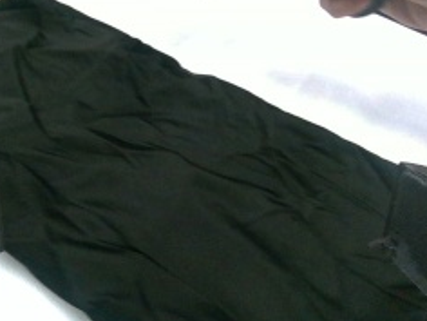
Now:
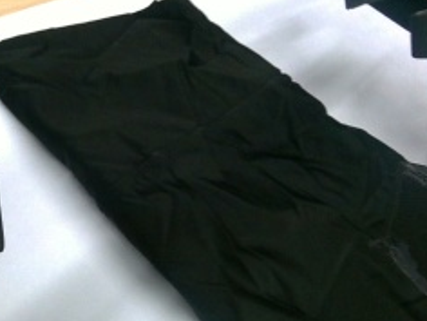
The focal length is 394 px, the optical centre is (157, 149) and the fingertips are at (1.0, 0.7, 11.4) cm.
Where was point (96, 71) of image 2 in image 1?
out of view
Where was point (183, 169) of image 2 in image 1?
[6, 143]
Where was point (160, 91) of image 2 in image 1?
out of view
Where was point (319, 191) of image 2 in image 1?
[163, 139]
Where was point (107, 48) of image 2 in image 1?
out of view
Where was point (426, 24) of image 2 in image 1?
out of view
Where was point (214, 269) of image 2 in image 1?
[38, 226]
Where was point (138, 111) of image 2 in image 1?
out of view
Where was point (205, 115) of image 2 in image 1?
[46, 91]
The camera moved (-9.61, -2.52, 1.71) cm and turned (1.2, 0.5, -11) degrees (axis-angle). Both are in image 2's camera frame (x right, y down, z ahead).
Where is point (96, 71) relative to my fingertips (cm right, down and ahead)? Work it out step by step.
Same point in image 1: out of view, so can't triangulate
Depth by eye ≈ 24.1 cm
Right of the camera = (x - centre x) × depth / focal length = (96 - 157) × 24.1 / 394 = -3.7 cm
Down from the camera = (y - centre y) × depth / focal length = (71 - 149) × 24.1 / 394 = -4.8 cm
Offset = (right, down, depth) - fingertips = (-3.7, -4.8, 24.1) - (1.0, 0.7, 11.4) = (-4.7, -5.5, 12.7) cm
Is that point where the fingertips would close? no
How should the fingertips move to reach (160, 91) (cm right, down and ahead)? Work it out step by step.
Same point in image 1: out of view, so can't triangulate
Depth by eye ≈ 23.8 cm
Right of the camera = (x - centre x) × depth / focal length = (160 - 157) × 23.8 / 394 = 0.2 cm
Down from the camera = (y - centre y) × depth / focal length = (91 - 149) × 23.8 / 394 = -3.5 cm
Offset = (right, down, depth) - fingertips = (0.2, -3.5, 23.8) - (1.0, 0.7, 11.4) = (-0.8, -4.2, 12.4) cm
Is that point where the fingertips would close? no
